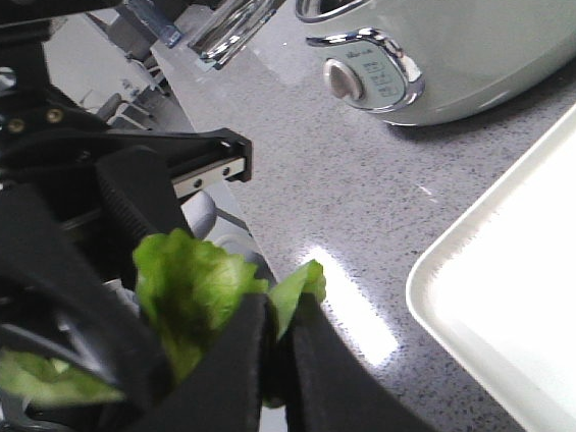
How far does the camera sit from the spot at pixel x=397, y=351?
a) 31.0 centimeters
b) 77.8 centimeters
c) 19.6 centimeters
d) 49.1 centimeters
Answer:
a
If I'm looking through this camera, how far away is the spot at pixel x=425, y=225?
a) 22.4 centimeters
b) 36.4 centimeters
c) 59.4 centimeters
Answer:
b
Depth reading at the spot at pixel x=332, y=231?
a) 61.9 centimeters
b) 43.2 centimeters
Answer:
b
From this vantage point, how far off is the spot at pixel x=254, y=85?
a) 83.1 centimeters
b) 172.9 centimeters
c) 39.9 centimeters
d) 359.8 centimeters
Answer:
a
What's the z-distance of the spot at pixel x=529, y=218 from the camera?
a) 15.6 centimeters
b) 30.4 centimeters
c) 59.3 centimeters
Answer:
b
